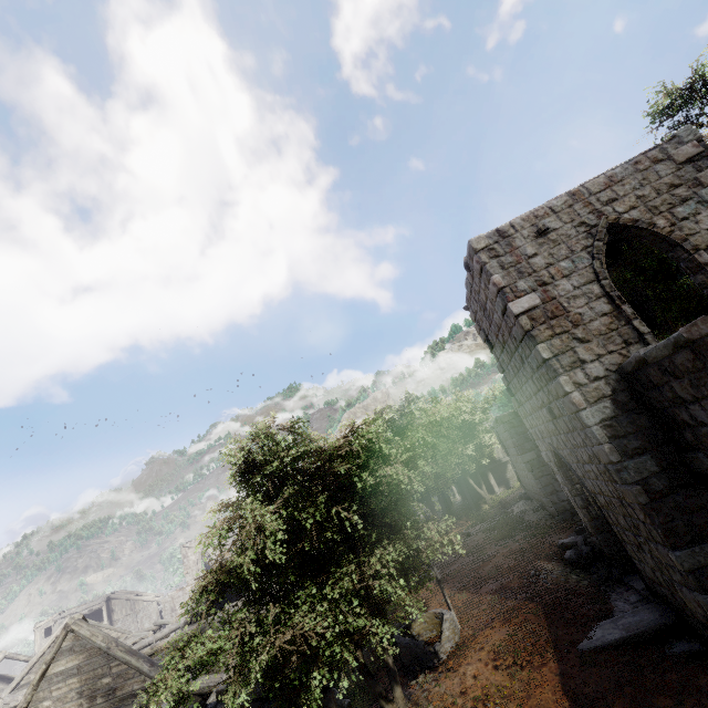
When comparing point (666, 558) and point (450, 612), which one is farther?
point (450, 612)

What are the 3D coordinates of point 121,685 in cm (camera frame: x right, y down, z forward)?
(-808, 1149, 1228)

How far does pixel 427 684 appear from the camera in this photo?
8.80 meters

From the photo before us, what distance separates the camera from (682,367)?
5.89 metres

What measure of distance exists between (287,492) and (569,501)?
1532 centimetres

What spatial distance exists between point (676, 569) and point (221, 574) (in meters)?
8.87

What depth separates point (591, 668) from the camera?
25.2ft

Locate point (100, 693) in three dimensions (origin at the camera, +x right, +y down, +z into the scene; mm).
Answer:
(-8948, 11950, 12477)

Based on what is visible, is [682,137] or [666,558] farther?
[682,137]

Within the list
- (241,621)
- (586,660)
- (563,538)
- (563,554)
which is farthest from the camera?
(563,538)

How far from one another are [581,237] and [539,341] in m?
2.93

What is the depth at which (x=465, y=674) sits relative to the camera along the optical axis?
855 cm

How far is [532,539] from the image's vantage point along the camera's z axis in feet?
50.2

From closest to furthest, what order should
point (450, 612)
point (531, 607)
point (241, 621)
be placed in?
point (241, 621) → point (531, 607) → point (450, 612)

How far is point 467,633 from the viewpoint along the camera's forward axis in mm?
10664

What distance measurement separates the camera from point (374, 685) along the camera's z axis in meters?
7.55

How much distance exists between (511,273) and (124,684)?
18302mm

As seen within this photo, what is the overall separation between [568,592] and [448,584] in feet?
18.9

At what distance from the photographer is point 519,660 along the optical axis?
834cm

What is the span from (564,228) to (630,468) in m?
5.80

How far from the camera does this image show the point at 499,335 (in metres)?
11.0

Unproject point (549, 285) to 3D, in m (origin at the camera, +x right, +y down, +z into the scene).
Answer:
(4.79, -1.67, 8.69)
